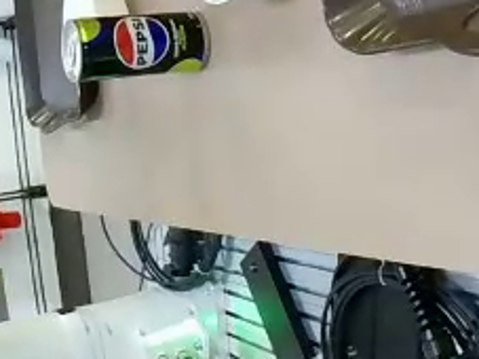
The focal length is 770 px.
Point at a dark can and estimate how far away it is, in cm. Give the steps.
Location: (125, 45)
Edges: (65, 52), (208, 41)
Span in pixels = sqrt((208 - 65)^2 + (52 - 41)^2) = 143 px
Real span: about 12.0 cm
Depth = focal length * real span / span in pixels = 770 * 12.0 / 143 = 64.6 cm
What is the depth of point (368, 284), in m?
0.677
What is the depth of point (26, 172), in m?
4.334
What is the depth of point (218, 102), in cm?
63.6
